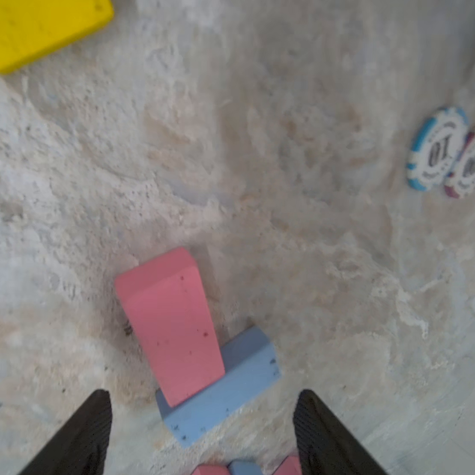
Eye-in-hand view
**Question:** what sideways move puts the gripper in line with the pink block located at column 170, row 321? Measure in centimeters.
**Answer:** Left by 1.1 centimeters.

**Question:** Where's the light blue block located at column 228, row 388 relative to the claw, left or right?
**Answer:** Right.

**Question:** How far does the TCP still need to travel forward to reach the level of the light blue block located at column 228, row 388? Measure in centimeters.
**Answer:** 2.9 centimeters.

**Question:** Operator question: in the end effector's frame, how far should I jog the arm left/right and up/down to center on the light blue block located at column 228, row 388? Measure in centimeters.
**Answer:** Right by 1.2 centimeters, down by 3.1 centimeters.

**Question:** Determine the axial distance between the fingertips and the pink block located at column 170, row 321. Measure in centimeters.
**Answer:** 1.9 centimeters.

